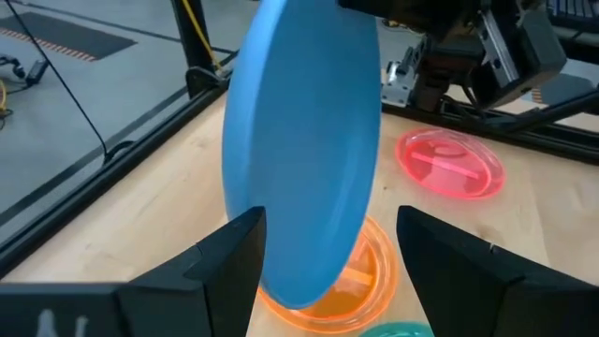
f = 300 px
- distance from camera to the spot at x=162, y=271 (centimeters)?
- 6.1 cm.
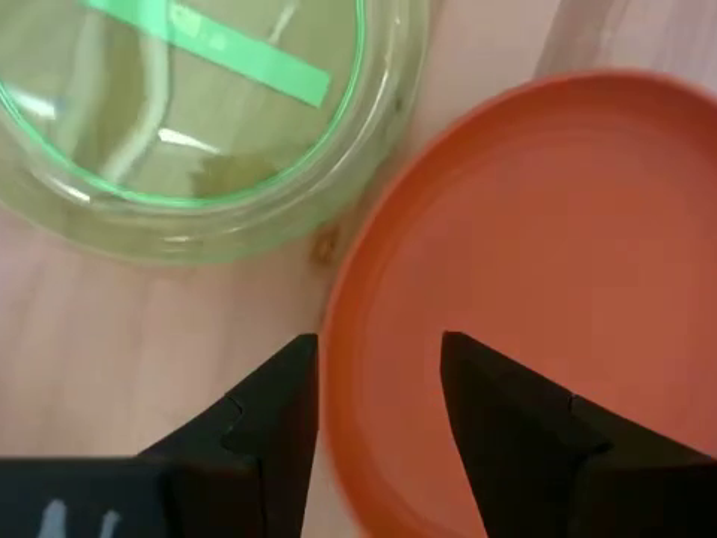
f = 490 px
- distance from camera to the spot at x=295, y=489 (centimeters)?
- 8.4 cm.
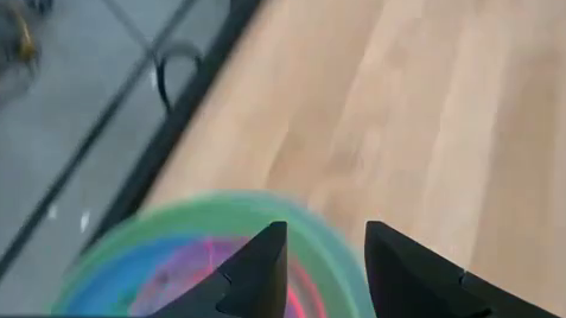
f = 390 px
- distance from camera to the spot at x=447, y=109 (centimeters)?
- 36.5 cm.
